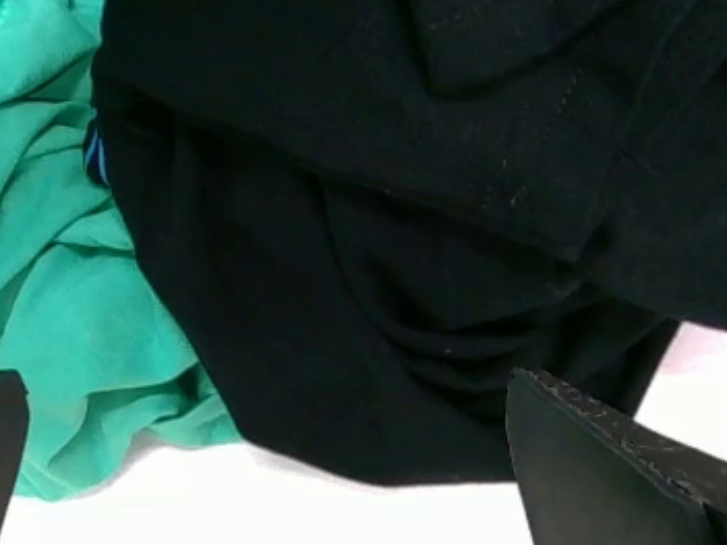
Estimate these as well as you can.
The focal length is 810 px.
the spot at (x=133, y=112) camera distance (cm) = 20.4
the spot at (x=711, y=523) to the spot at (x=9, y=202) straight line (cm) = 20.3
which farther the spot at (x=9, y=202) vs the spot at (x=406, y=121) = spot at (x=9, y=202)
